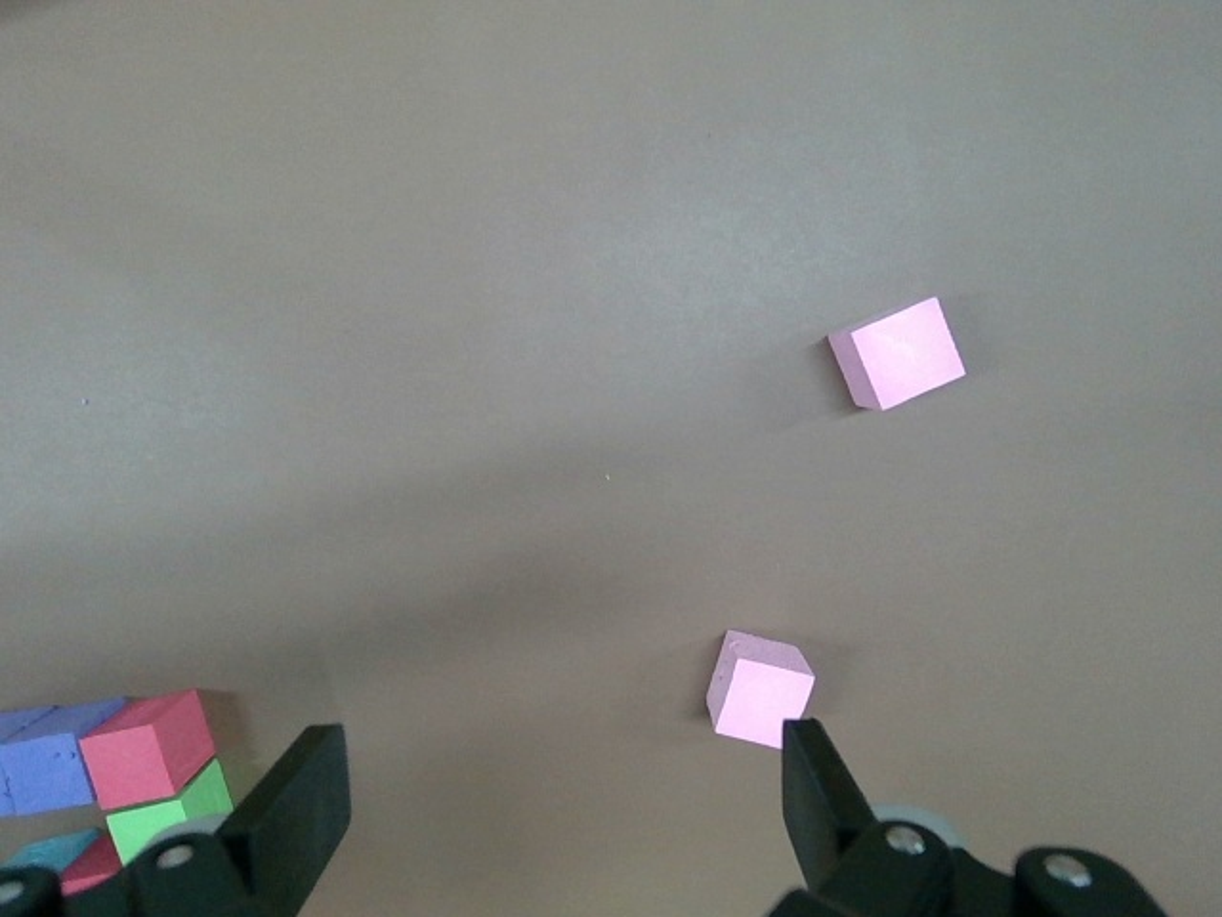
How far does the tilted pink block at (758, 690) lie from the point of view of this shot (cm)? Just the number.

54.2

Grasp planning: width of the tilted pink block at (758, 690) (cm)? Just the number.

7.8

